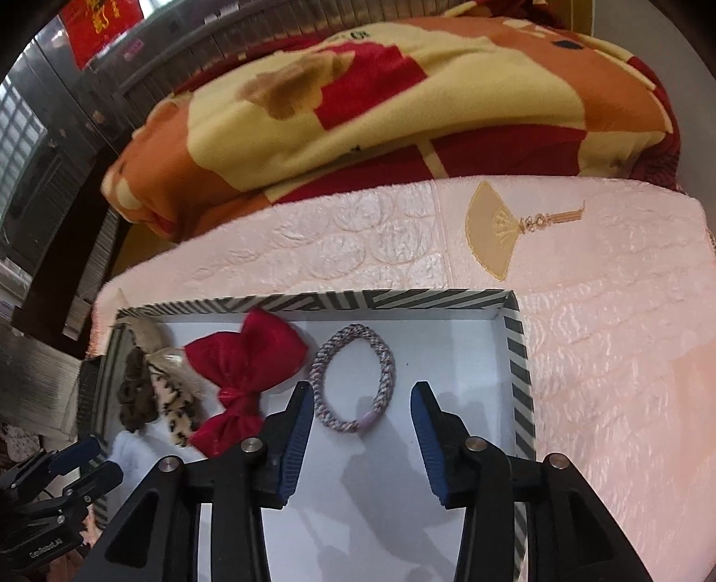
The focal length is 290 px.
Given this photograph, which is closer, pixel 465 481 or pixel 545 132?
pixel 465 481

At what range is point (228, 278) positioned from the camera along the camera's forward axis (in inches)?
8.45

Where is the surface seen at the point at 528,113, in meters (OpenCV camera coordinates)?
(0.117, -0.127, 0.145)

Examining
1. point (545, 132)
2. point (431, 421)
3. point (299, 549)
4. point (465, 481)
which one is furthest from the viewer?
point (545, 132)

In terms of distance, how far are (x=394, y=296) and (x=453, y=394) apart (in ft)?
0.215

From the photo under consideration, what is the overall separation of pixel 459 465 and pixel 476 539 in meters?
0.028

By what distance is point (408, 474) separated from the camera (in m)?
0.133

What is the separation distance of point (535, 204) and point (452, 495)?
20.5cm

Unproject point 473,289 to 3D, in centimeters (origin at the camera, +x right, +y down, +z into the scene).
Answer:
(5.9, -0.1, 13.8)

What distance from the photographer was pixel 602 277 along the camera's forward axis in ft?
0.514

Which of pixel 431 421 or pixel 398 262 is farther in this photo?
pixel 398 262

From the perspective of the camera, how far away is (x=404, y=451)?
0.139m

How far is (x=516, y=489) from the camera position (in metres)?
0.055

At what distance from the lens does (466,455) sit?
67mm

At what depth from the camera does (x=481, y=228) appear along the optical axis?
186 mm

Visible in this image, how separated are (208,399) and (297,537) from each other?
0.364ft

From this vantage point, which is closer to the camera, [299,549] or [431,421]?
[431,421]

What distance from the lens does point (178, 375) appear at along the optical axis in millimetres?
163

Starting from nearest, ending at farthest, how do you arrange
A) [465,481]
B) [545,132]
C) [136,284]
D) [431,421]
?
[465,481], [431,421], [545,132], [136,284]

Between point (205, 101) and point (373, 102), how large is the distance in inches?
6.39

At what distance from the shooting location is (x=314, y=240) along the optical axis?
0.201 metres

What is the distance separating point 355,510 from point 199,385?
0.432 feet

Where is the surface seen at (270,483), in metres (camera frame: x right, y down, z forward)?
(-0.023, 0.049, 0.058)
